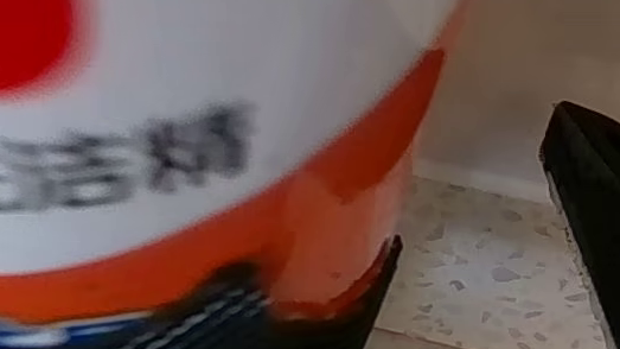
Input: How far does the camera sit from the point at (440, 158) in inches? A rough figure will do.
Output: Around 6 in
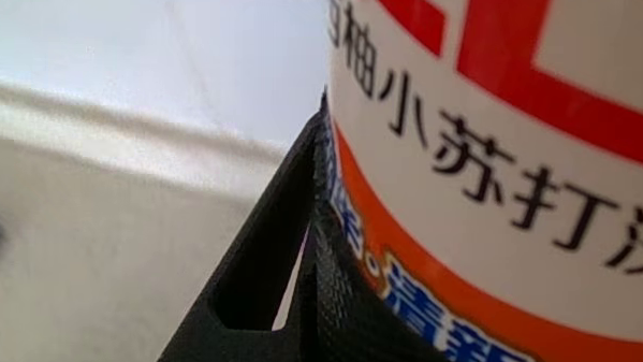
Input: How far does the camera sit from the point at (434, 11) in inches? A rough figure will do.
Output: Around 2 in
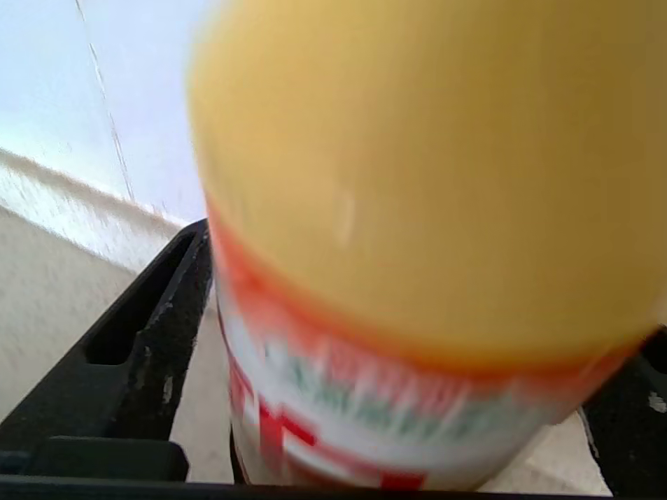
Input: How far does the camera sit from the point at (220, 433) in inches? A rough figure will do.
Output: Around 8 in
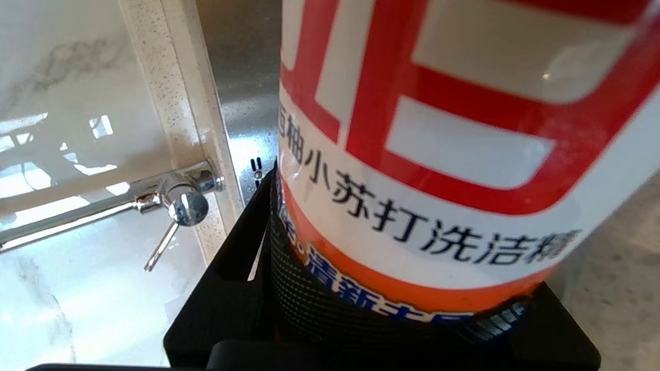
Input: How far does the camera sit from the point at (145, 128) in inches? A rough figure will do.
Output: Around 19 in
